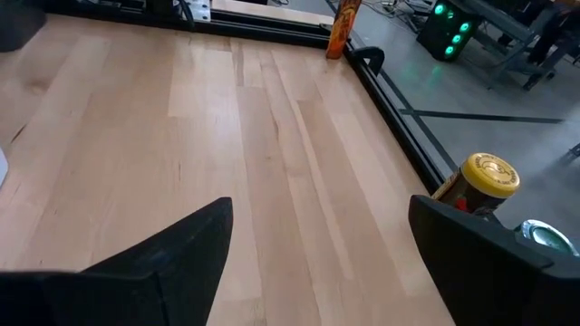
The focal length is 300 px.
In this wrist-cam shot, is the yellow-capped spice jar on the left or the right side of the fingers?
right

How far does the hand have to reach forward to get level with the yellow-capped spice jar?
~5.8 inches

